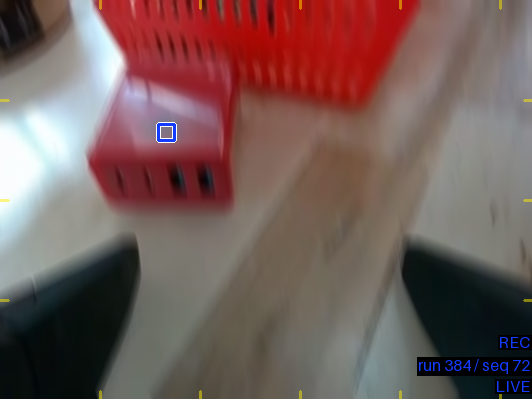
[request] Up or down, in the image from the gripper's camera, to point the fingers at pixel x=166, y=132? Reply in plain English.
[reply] Move the hand up.
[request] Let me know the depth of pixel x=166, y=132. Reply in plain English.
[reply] About 108 millimeters.
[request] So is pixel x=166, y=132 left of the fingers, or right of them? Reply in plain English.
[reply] left
